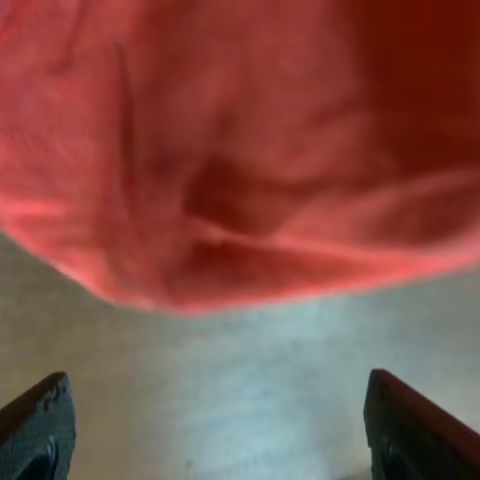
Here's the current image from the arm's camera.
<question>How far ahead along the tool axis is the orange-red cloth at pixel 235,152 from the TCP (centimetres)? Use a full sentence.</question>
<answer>The fingertips would draw level with the orange-red cloth at pixel 235,152 after a forward move of 3.7 cm.</answer>
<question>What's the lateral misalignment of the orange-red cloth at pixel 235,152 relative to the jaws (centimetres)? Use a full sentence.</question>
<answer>Compared with the fingertips, the orange-red cloth at pixel 235,152 sits off to the side by 0.4 cm right.</answer>
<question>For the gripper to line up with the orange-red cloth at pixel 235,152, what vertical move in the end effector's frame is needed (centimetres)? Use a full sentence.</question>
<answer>Viewed through the wrist-mounted camera, the orange-red cloth at pixel 235,152 is displaced vertically from the gripper's boresight by 4.4 cm up.</answer>
